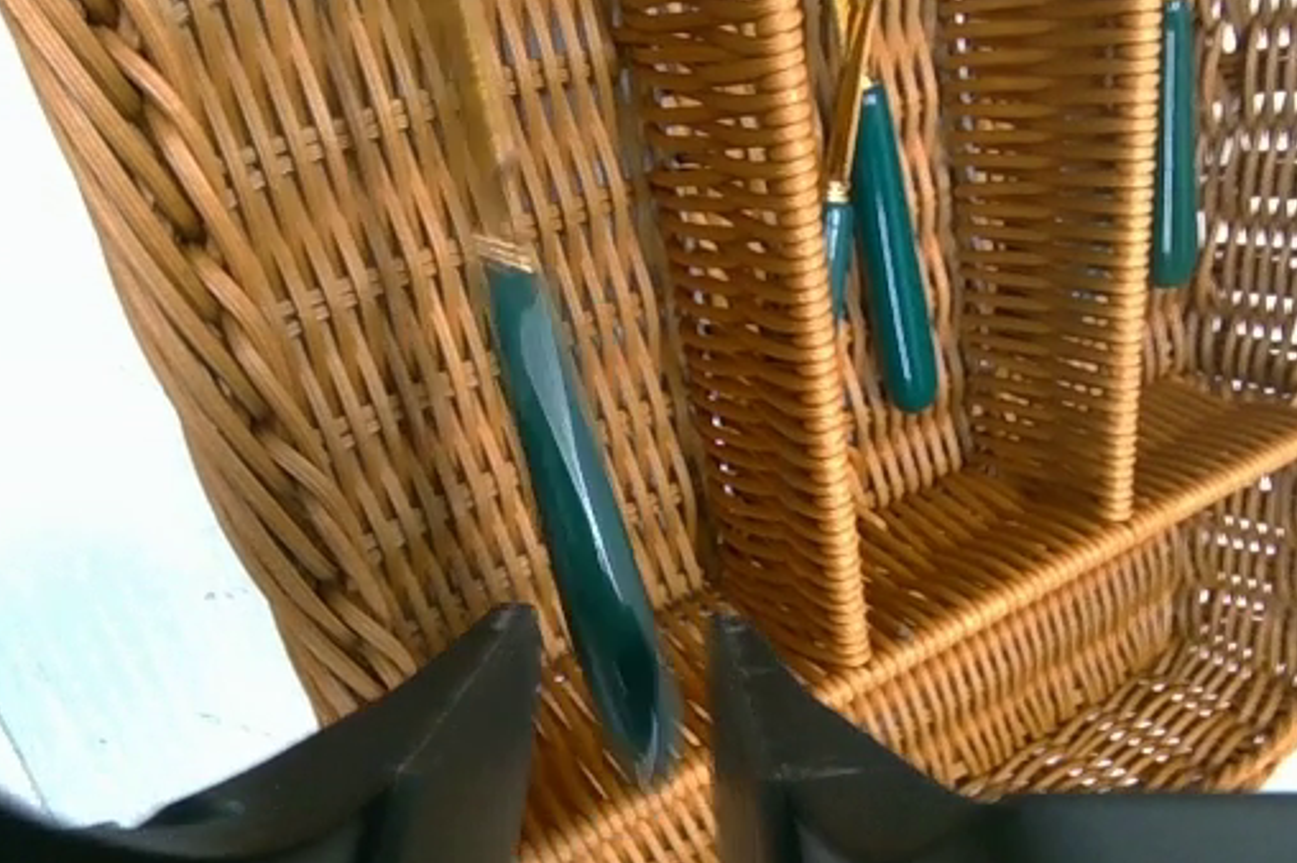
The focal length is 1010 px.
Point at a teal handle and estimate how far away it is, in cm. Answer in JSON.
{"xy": [894, 284], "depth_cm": 23.8}
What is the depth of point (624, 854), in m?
0.268
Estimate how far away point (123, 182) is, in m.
0.120
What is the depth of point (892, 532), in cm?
26.3
